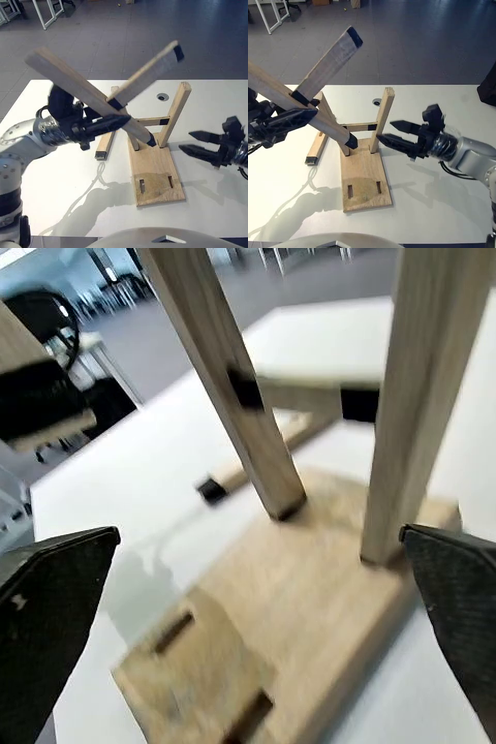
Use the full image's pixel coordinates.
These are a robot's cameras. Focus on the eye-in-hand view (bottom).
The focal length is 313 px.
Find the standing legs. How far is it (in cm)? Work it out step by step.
Position in the image: (234, 402)
Edge pixels: (203, 385), (250, 362)
Size in the image = sqrt((250 - 203)**2 + (385 - 362)**2) = 52 px
True size ~ 3.1 cm
Distance = focal length * true size / size in the image = 313 * 3.1 / 52 = 18.7 cm
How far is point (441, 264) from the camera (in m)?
0.081
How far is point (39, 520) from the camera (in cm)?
53.0
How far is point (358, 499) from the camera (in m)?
0.239
